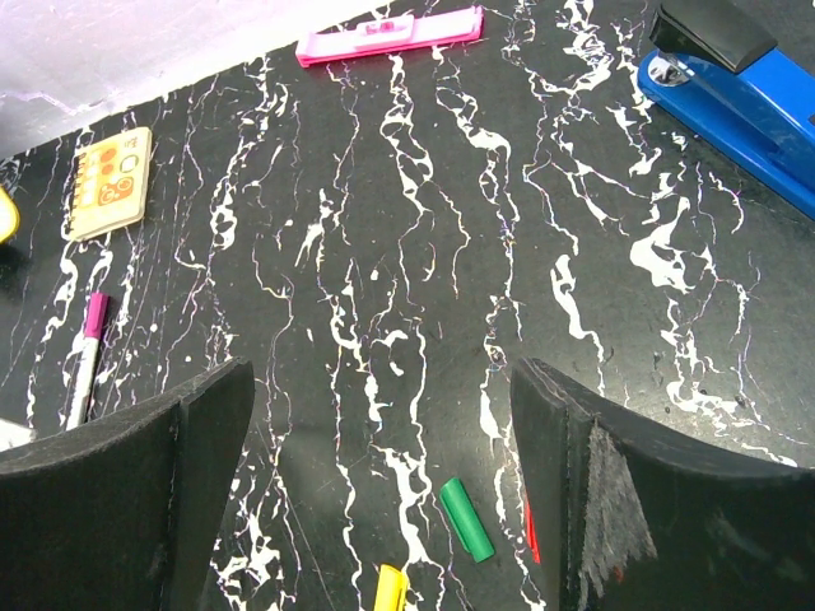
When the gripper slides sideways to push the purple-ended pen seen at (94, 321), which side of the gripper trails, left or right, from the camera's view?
Right.
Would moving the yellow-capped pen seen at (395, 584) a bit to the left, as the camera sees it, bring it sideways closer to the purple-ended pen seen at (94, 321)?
Yes.
